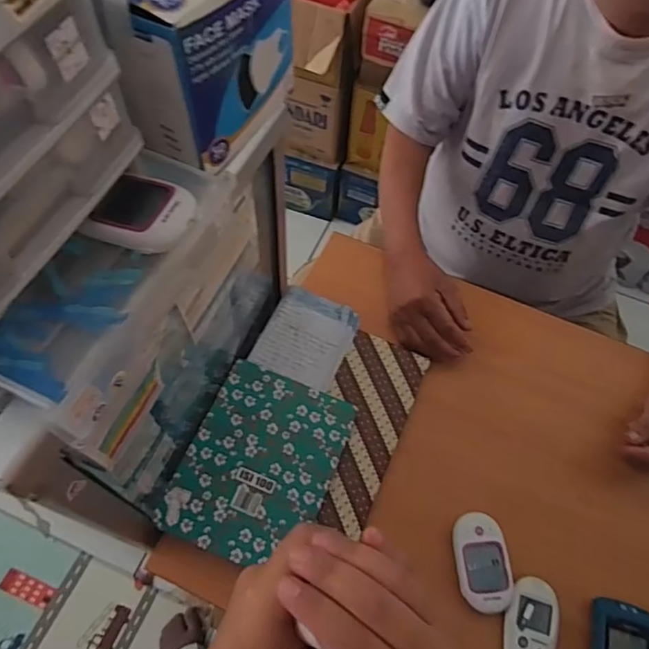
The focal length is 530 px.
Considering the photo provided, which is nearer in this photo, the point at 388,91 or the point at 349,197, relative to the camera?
the point at 388,91

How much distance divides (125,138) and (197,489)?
369 mm

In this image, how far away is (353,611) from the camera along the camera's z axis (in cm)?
23.8

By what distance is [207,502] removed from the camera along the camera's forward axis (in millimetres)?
561

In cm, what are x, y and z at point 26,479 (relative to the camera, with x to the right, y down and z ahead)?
(-17.7, 9.2, 31.7)

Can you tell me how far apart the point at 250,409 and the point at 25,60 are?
42.0 cm

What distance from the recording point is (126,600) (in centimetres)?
120.3

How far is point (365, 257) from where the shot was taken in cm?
77.3

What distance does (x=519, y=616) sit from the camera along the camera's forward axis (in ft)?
1.798

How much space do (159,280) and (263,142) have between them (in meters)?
0.196

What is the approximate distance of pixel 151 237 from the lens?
0.347 meters

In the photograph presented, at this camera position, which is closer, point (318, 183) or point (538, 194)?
point (538, 194)

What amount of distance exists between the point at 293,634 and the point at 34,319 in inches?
9.65

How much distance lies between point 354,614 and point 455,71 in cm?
71.5

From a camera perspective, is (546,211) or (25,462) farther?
(546,211)

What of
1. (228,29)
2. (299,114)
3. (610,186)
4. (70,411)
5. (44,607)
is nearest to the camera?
(70,411)

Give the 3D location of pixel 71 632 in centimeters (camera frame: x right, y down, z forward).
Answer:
(-55.7, 68.0, 117.4)

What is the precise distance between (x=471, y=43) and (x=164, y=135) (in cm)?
50.0

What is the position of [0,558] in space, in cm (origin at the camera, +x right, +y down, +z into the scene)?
(-75.0, 54.3, 123.6)

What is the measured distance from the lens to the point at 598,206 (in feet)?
2.490

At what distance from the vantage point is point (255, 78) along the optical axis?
0.403 meters

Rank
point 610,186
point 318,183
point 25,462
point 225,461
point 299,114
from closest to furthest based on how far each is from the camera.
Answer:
point 25,462
point 225,461
point 610,186
point 299,114
point 318,183

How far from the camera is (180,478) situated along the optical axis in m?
0.570
